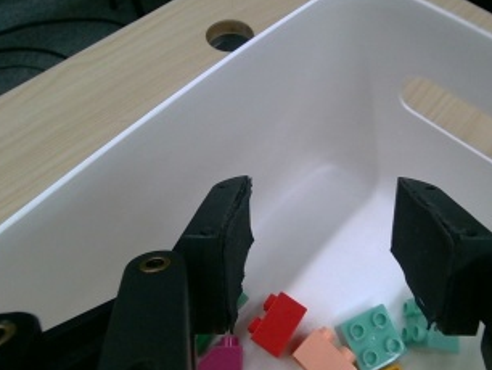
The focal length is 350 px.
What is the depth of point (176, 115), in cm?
13.3
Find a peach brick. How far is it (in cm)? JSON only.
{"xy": [323, 354], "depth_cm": 19.3}
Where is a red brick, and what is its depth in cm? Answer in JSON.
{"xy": [277, 324], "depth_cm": 20.0}
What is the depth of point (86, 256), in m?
0.136
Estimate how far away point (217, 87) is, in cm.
14.4
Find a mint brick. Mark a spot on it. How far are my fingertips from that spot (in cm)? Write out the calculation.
Where the fingertips would meet: pixel (324, 211), depth ~ 11.4 cm
Mint brick: pixel (370, 338), depth ~ 20.9 cm
Ahead = object depth - fingertip depth = 20.9 - 11.4 = 9.5 cm
Right of the fingertips ~ 3.6 cm
Down from the fingertips ~ 8.3 cm
Distance = sqrt(ahead**2 + right**2 + down**2) = sqrt(9.5**2 + 3.6**2 + 8.3**2) = 13.1 cm
